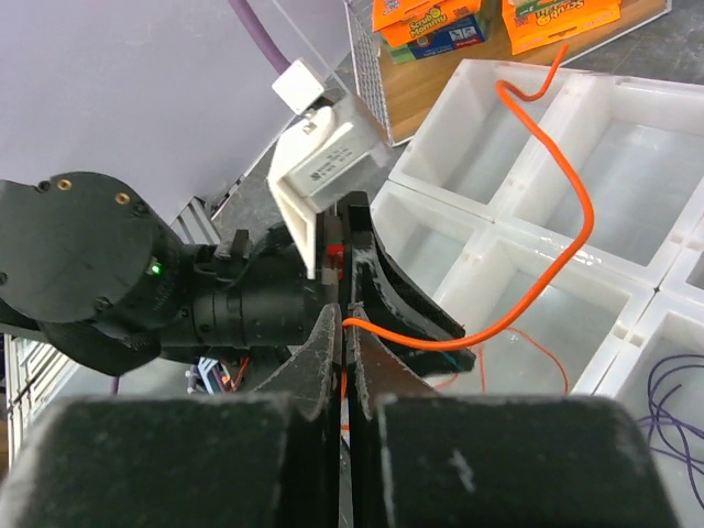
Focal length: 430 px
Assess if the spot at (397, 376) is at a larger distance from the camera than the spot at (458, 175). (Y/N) N
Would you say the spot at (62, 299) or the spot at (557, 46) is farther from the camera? the spot at (557, 46)
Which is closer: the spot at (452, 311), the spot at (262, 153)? the spot at (452, 311)
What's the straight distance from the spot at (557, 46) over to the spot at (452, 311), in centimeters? 31.3 centimetres
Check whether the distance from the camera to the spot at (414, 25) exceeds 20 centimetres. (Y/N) Y
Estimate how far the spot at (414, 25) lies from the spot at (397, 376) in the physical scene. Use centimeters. 45.4 centimetres
